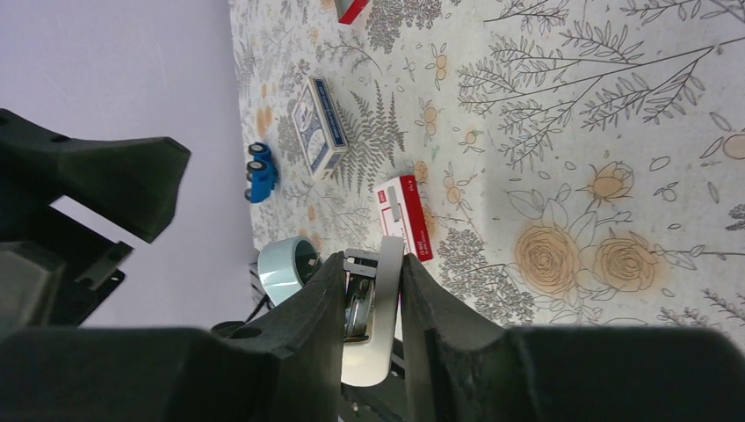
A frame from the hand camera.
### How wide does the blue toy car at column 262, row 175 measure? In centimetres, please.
4.3

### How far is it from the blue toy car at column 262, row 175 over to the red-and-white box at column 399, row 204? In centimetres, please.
30.2

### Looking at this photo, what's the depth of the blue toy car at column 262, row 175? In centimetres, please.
53.4

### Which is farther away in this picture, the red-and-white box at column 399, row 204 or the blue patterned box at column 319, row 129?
blue patterned box

